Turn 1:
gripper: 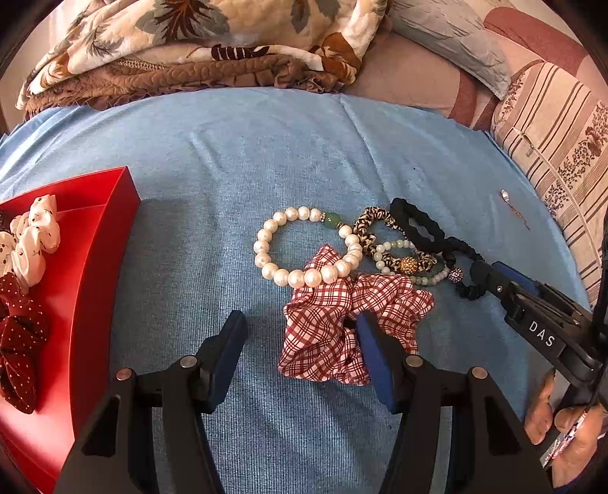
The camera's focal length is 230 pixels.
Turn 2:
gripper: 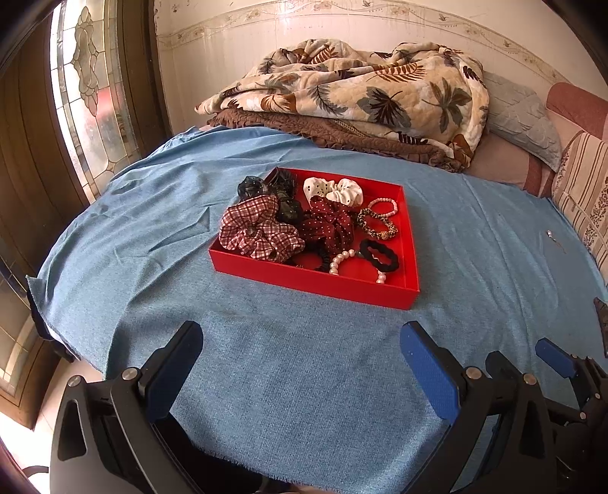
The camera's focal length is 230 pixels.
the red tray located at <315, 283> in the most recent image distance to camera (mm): 244
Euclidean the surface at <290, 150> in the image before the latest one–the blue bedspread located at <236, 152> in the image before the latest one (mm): 51
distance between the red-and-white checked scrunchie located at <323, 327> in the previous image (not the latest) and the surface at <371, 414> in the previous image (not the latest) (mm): 62
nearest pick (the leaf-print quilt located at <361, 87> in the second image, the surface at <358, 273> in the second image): surface at <358, 273> in the second image
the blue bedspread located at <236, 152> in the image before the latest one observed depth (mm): 190
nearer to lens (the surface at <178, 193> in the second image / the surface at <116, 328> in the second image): surface at <116, 328> in the second image
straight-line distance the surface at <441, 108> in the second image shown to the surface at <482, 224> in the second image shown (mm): 333
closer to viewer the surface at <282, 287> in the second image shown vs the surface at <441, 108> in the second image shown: surface at <282, 287> in the second image shown
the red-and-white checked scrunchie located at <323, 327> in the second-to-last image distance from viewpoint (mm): 106
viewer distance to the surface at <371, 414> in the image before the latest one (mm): 104
